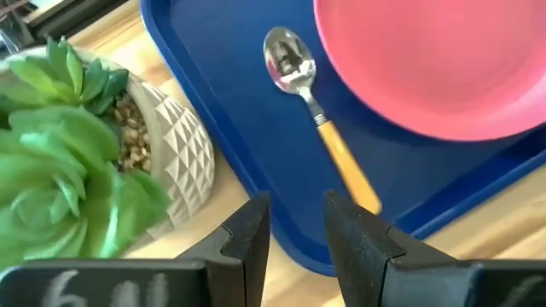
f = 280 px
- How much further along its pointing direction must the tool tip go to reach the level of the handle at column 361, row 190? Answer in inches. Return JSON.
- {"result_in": 5.3}
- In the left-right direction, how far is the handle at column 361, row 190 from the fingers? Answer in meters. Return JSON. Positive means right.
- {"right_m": 0.070}
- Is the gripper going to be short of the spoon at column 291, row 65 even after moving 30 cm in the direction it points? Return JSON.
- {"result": false}
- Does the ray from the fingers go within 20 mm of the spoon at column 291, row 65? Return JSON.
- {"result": false}
